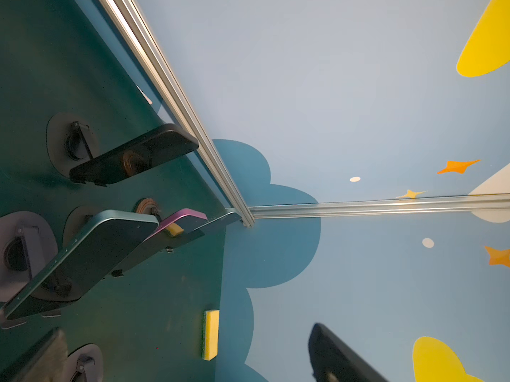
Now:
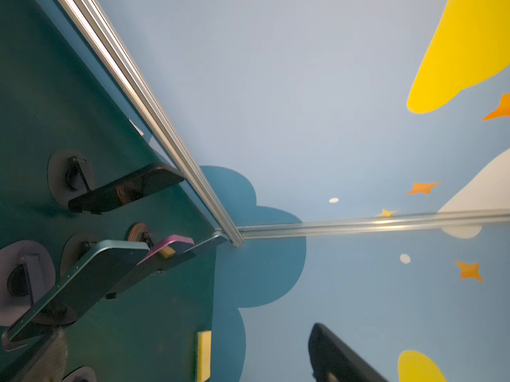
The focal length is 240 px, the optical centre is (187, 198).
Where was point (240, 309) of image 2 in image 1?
[249, 290]
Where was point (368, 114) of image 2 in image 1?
[408, 78]
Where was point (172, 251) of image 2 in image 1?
[180, 229]
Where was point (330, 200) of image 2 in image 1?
[350, 179]
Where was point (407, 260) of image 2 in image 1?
[431, 244]
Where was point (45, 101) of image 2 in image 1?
[42, 57]
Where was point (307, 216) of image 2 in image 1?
[323, 196]
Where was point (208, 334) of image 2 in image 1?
[216, 313]
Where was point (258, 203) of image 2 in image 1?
[272, 181]
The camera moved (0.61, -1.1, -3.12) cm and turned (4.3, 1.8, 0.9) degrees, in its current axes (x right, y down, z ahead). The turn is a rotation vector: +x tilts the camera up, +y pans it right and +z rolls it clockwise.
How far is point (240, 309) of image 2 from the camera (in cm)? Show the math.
Match in image 1: (249, 290)
Lens distortion: small, but non-square pixels can throw off triangulation
Depth by eye ≈ 82.3 cm
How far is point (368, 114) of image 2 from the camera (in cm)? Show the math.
Match in image 1: (408, 78)
Lens distortion: small, but non-square pixels can throw off triangulation
Depth by eye ≈ 43.4 cm
